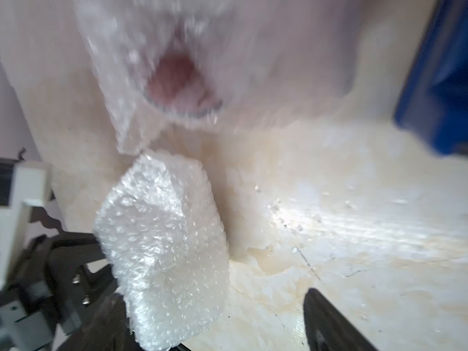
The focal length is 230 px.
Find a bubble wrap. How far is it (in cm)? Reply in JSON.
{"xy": [159, 232], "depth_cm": 15.3}
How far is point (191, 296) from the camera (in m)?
0.174
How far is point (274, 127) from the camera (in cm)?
17.1
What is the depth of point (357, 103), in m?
0.136
